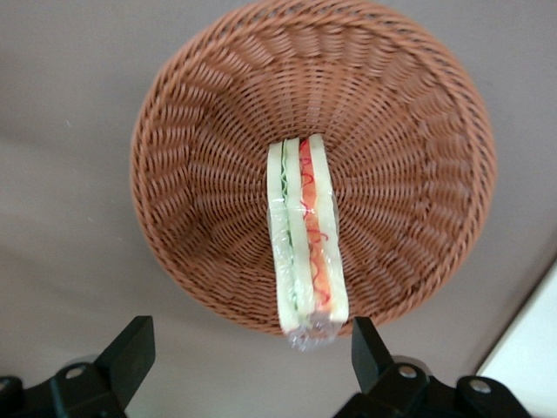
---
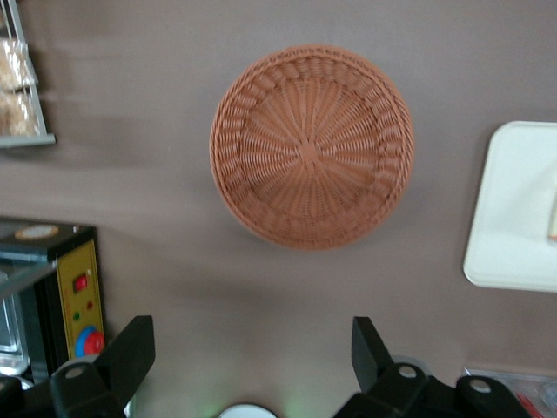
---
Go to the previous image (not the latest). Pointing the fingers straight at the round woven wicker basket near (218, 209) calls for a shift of 0.048 m to the left and 0.028 m up.
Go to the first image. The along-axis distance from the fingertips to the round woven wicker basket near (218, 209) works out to 0.175 m.
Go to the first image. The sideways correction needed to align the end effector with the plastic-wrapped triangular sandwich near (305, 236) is 0.031 m to the right.
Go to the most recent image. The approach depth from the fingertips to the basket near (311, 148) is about 0.381 m.
